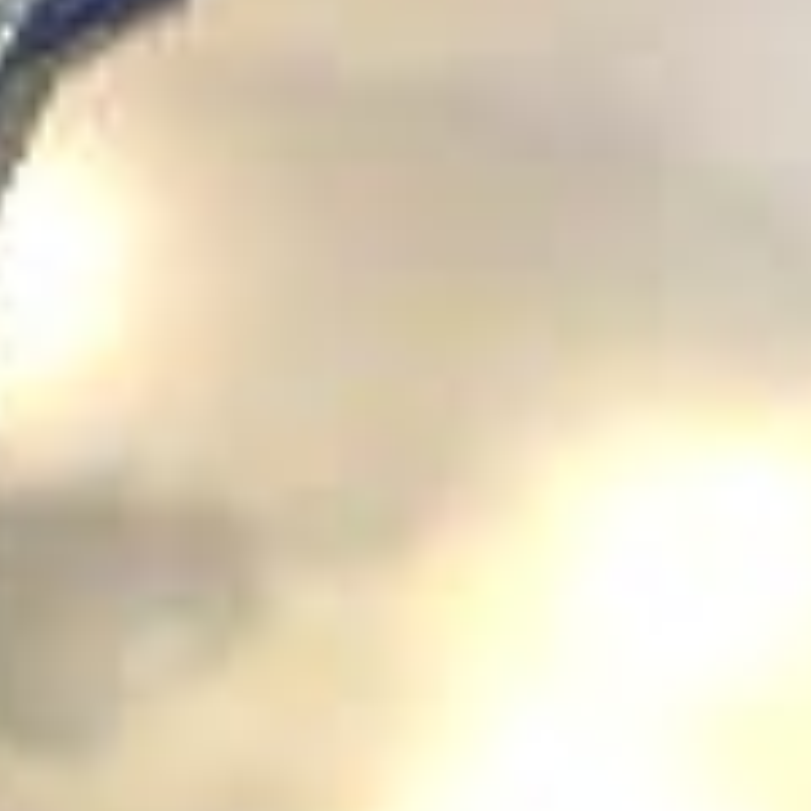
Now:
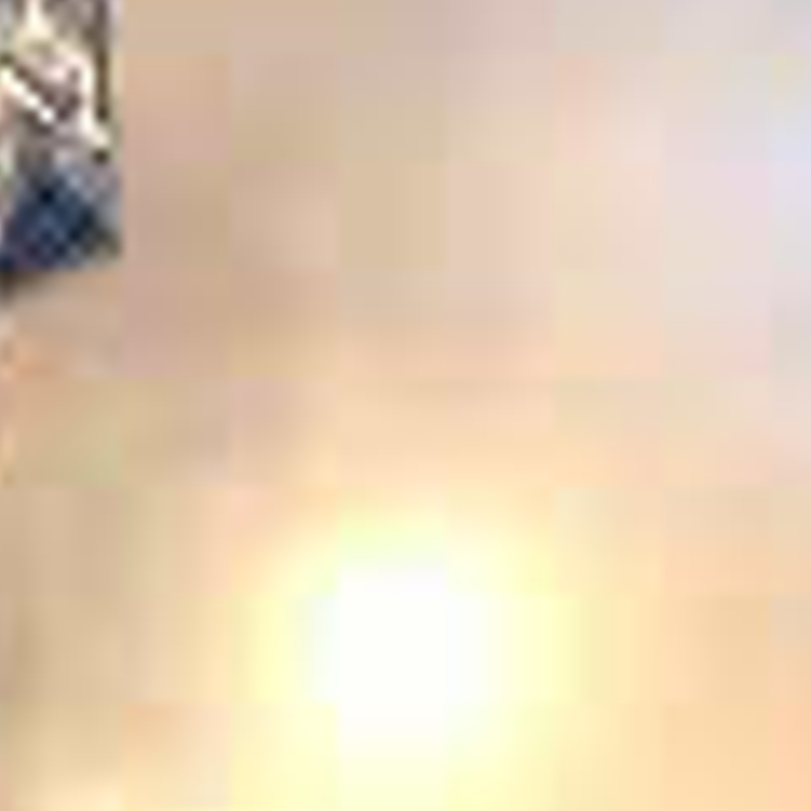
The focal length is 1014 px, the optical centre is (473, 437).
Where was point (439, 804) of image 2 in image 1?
[624, 596]
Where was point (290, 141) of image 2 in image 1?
out of view
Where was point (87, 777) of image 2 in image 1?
[198, 558]
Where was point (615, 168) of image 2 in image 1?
out of view
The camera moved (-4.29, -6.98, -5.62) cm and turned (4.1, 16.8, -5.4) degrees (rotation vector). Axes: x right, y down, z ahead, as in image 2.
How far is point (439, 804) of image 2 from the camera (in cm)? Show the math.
In image 1: (624, 596)
Lens distortion: too large to triangulate
Depth by eye ≈ 40.1 cm
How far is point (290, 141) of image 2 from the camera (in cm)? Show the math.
In image 1: out of view, so can't triangulate
Depth by eye ≈ 38.7 cm
